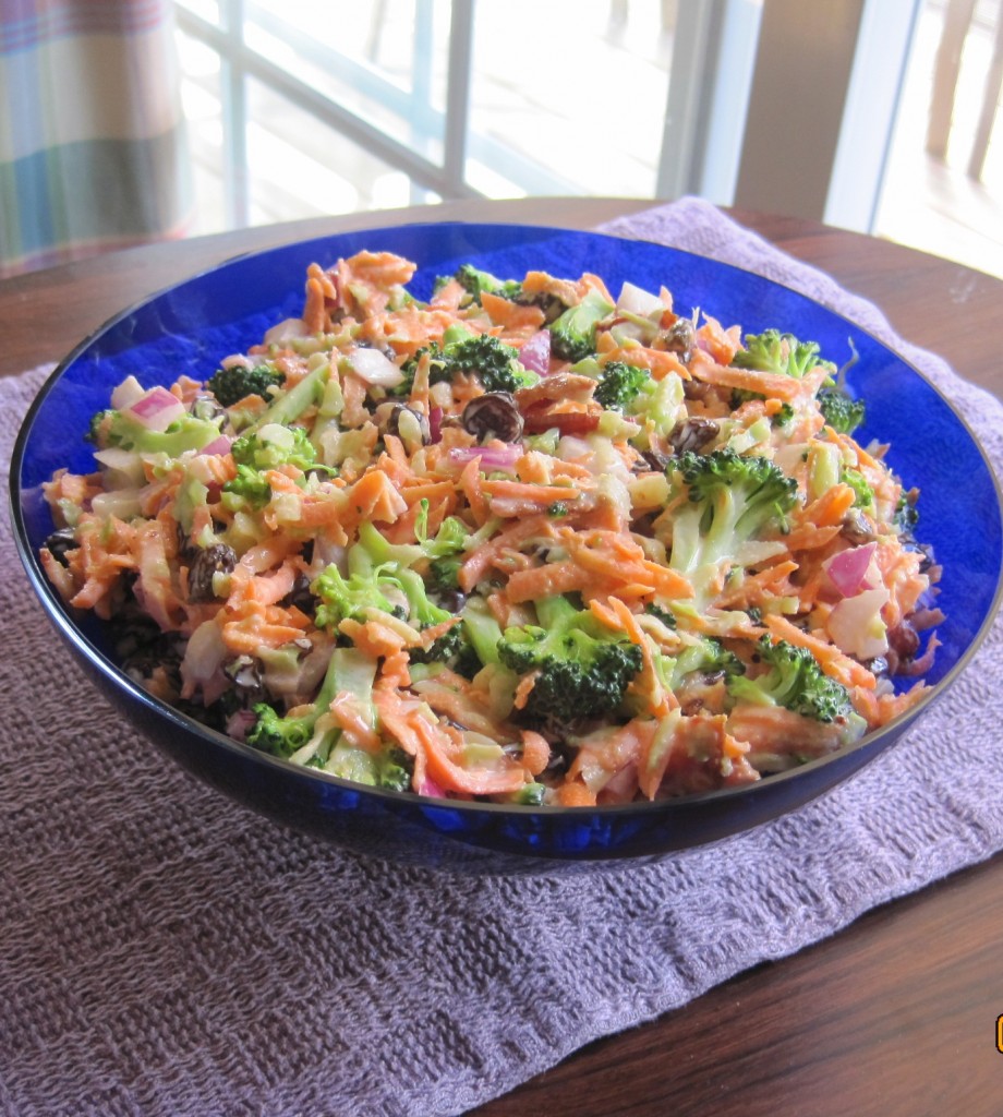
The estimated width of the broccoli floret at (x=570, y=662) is 3.3 centimetres.
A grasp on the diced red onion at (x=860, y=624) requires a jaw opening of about 1.6 centimetres.
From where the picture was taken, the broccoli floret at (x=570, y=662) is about 47.2 centimetres away.
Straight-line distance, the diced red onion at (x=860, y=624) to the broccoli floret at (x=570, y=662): 8.3 centimetres.
